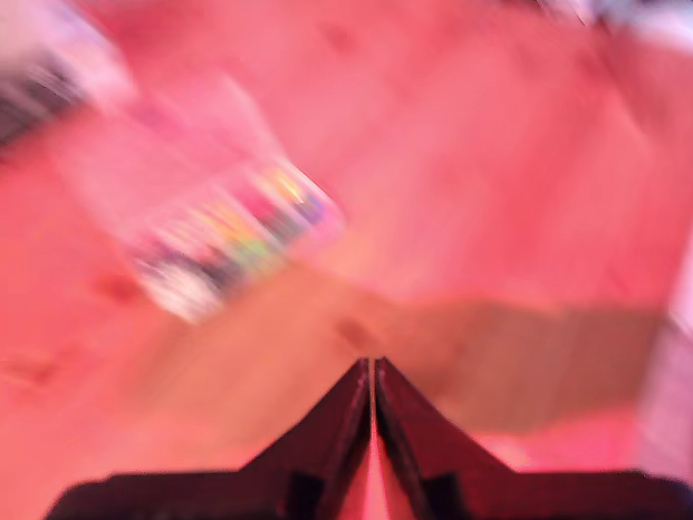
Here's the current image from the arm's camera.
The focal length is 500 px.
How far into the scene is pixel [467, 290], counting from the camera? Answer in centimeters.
The camera is 31.0 cm from pixel [467, 290].
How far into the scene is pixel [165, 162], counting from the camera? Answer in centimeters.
The camera is 39.7 cm from pixel [165, 162].
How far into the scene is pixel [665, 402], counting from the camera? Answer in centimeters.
The camera is 26.0 cm from pixel [665, 402].
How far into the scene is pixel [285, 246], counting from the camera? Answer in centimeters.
The camera is 32.4 cm from pixel [285, 246].
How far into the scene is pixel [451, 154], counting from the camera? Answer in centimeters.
The camera is 38.9 cm from pixel [451, 154].
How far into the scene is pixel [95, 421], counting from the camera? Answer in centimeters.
The camera is 26.9 cm from pixel [95, 421].
